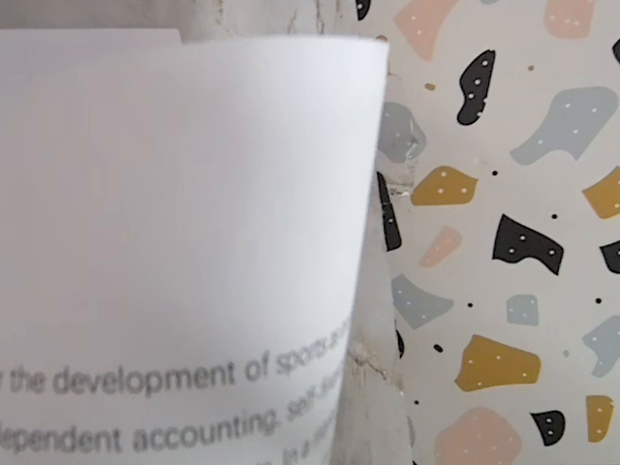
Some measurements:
Question: Could you estimate how far the spot at x=618, y=247 is from the camera?
Answer: 44.5 cm

Question: Distance, the spot at x=440, y=370 to the spot at x=447, y=18?
Answer: 22.5 cm

Question: Please report the distance between the lens and the spot at x=426, y=446.
Answer: 51.6 cm

Question: Need depth of the spot at x=440, y=370 from the camera.
Answer: 49.8 cm

Question: From the camera, how far is the spot at x=461, y=395?
Answer: 49.9 cm

Question: Depth to the spot at x=554, y=77, please.
Answer: 42.6 cm

Question: Depth estimate for the spot at x=604, y=297, please.
Answer: 45.5 cm

